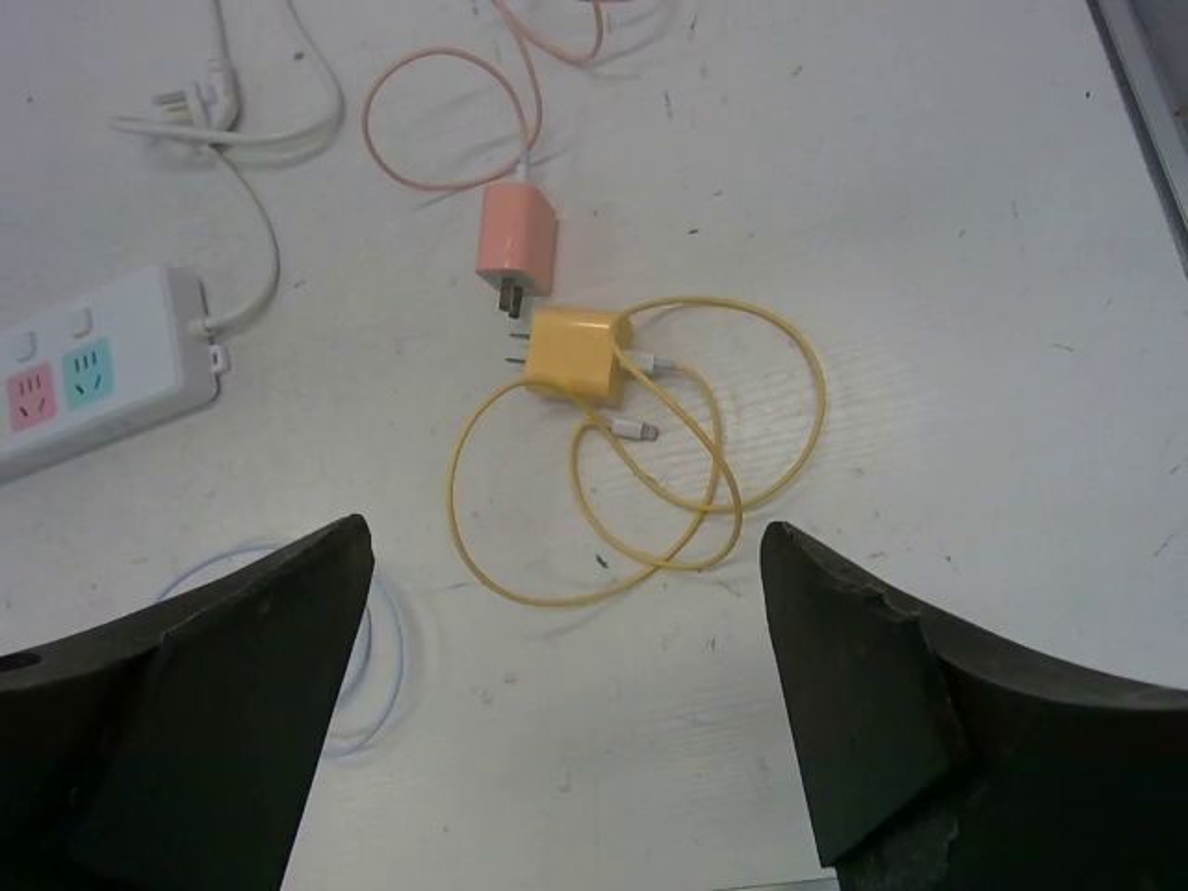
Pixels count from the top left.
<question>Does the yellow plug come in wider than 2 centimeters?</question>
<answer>Yes.</answer>
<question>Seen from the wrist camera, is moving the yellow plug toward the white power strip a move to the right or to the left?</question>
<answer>Left.</answer>
